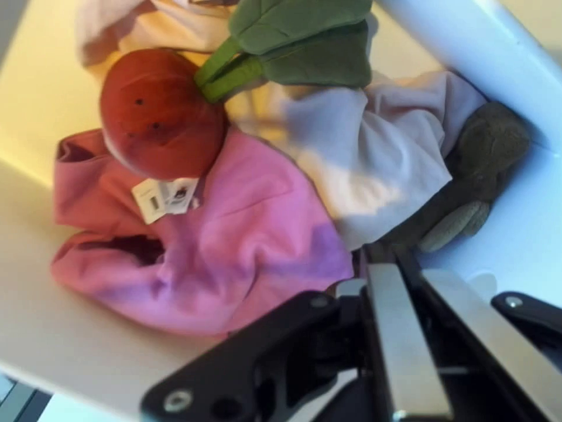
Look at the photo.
Distance of the whitish garment at 366,153 from the lens (millimeters)? Just the number.
Answer:
264
How far does the camera sit from the surface at 504,216 (millimeters)? Just the number.
Answer:
312
the camera and the dark brown moose toy at 489,140 less than 560 mm apart?
Answer:
yes
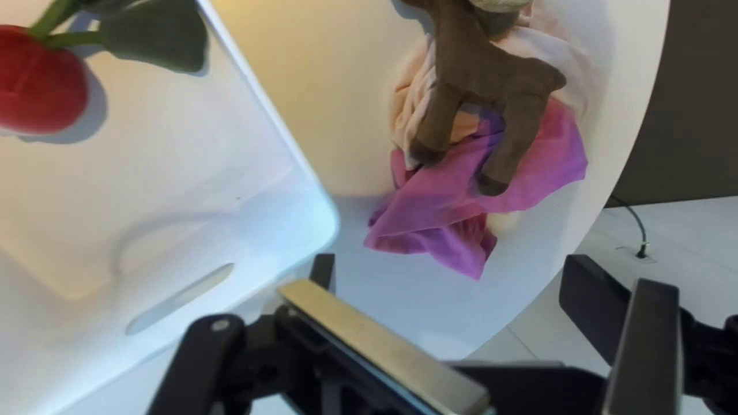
Distance of the clothes at 450,201 from the lens (millimeters)? Just the number.
Answer:
406
How far does the camera sit from the moose at 496,74 (millimeters)? Just the number.
Answer:
374
the camera and the surface at 399,67 less than 300 mm apart?
Answer:
no
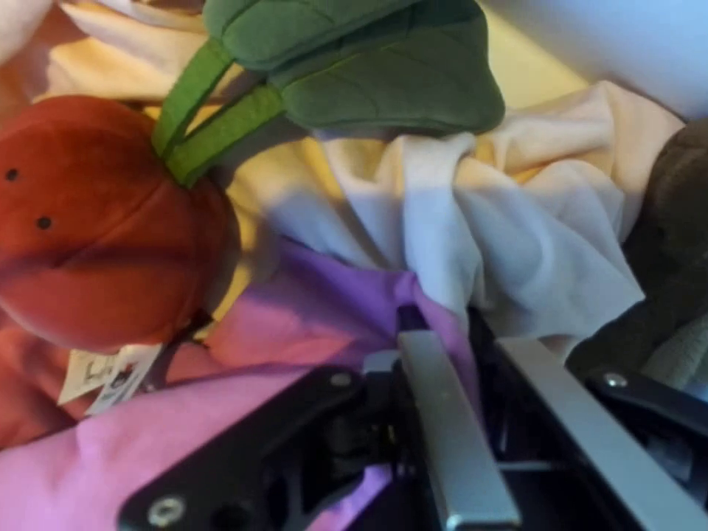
Distance of the surface at 208,185 from the lens (millimeters)? Just the number.
Answer:
174
How far does the camera sit from the white label at 126,376 (millimeters)? Just the number.
Answer:
175
the camera and the surface at 206,202 less than 300 mm apart?
Answer:
yes
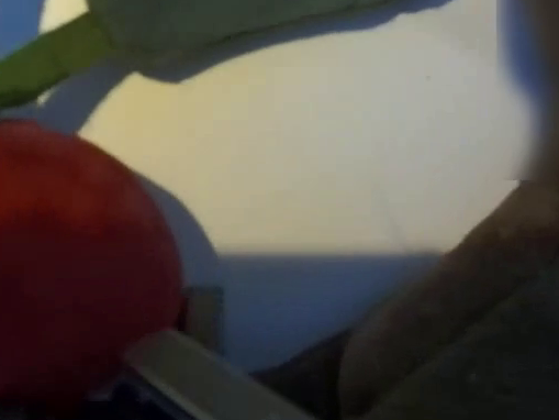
Distance of the surface at 63,26 from the lens (millimeters)? Just the number.
Answer:
149
How far does the camera sit from the surface at 136,384 (millimeters)? Just the number.
Answer:
114
the camera and the surface at 93,367 less than 60 mm apart?
Answer:
no
